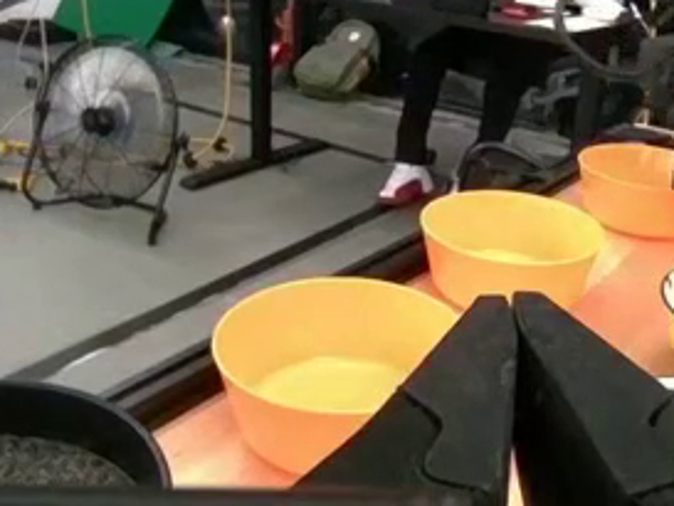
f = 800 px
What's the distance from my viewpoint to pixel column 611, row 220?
Pixel column 611, row 220 sits about 24.9 inches away.
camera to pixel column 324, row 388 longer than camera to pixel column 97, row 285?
No
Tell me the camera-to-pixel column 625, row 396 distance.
It's about 2.9 inches away.
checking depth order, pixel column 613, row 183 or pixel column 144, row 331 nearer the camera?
That would be pixel column 613, row 183.
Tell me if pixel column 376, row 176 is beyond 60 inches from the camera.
Yes
